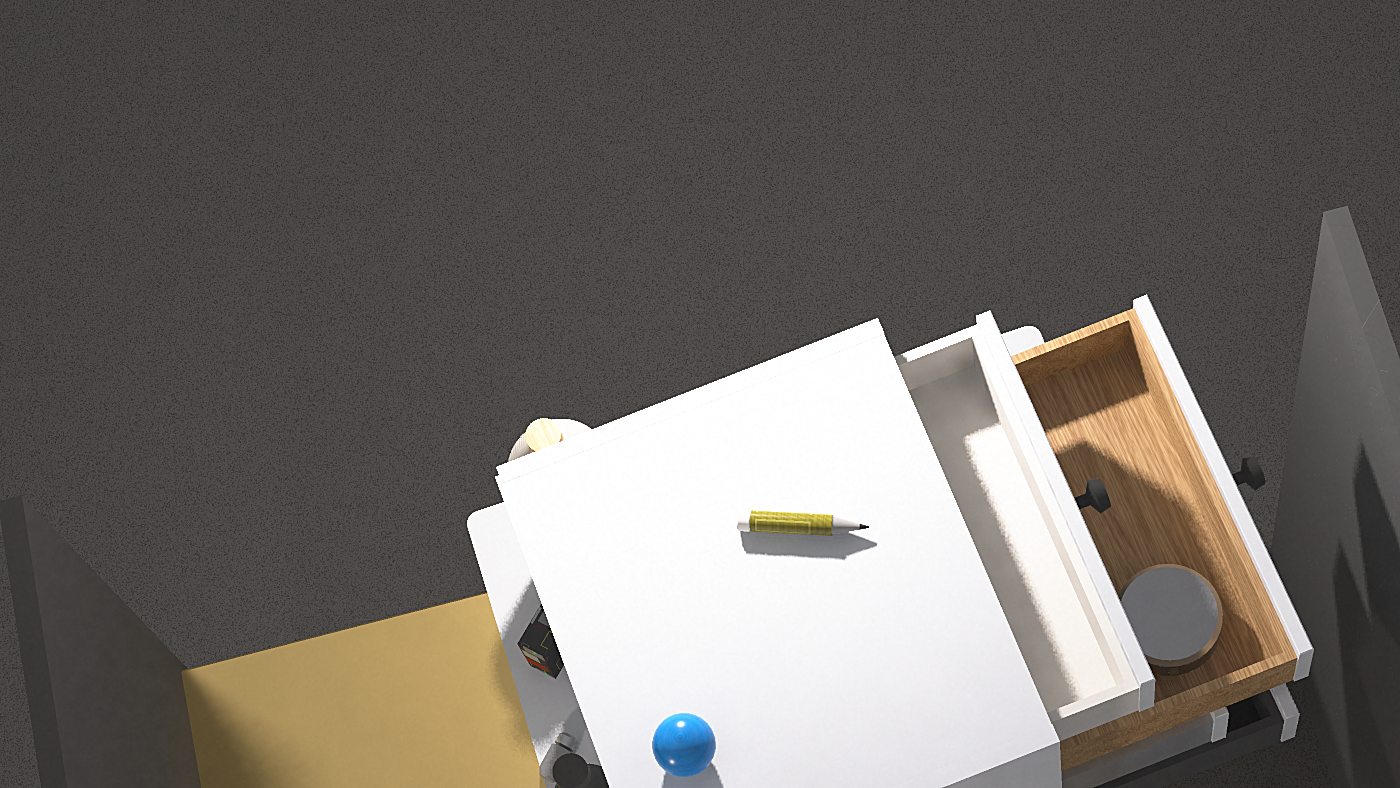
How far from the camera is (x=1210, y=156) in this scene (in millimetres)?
3671

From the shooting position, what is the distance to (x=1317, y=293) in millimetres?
2714

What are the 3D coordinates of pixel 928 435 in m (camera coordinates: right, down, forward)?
(0.182, 0.033, 2.526)

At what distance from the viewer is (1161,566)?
8.286ft

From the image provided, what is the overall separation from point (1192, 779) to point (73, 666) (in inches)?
53.65

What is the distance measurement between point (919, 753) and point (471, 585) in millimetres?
1317

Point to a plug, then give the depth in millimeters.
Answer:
(554, 751), 2849 millimeters

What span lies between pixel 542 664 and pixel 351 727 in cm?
19.1

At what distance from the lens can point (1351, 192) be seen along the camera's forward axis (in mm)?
3634

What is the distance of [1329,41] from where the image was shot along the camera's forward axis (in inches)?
145.90

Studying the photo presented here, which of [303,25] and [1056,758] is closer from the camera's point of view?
[1056,758]

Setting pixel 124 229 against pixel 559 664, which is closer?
pixel 559 664

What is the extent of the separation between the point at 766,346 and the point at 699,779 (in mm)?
1343

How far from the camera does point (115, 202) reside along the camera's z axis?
12.526 ft

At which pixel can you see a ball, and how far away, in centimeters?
(683, 744), 231.7 centimeters

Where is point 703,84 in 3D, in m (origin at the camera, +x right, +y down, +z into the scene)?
(0.004, -0.368, 3.782)

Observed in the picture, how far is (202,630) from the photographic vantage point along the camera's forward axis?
3.607 metres

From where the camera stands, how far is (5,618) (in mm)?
3641

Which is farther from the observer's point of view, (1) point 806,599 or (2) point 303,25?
(2) point 303,25
